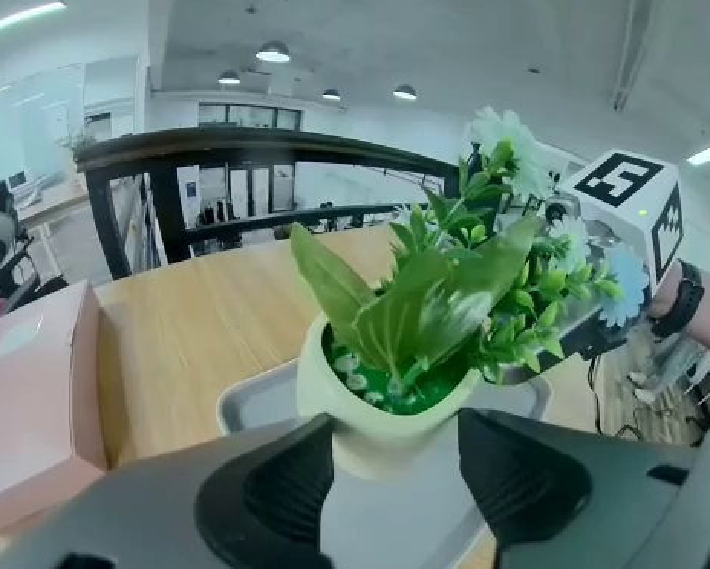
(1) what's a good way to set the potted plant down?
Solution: keep it upright and lower it gently until its base is resting flat before letting go.
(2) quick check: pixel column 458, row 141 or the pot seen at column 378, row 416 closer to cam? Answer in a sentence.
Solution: Between pixel column 458, row 141 and the pot seen at column 378, row 416, the one that comes first in depth is the pot seen at column 378, row 416.
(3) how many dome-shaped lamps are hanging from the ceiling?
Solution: there are four of them hanging up there.
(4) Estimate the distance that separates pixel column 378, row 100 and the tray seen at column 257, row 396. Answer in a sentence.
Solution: The vector from pixel column 378, row 100 to the tray seen at column 257, row 396 has a length of 715.5 cm.
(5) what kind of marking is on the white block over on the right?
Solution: it has black square markers with blocky white shapes inside, like printed tracking tags.
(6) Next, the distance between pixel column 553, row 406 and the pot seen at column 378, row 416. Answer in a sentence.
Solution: Measured in 3D, the distance from pixel column 553, row 406 to the pot seen at column 378, row 416 is 38.6 cm.
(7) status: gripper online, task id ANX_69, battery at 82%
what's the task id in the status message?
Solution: it's ANX_69
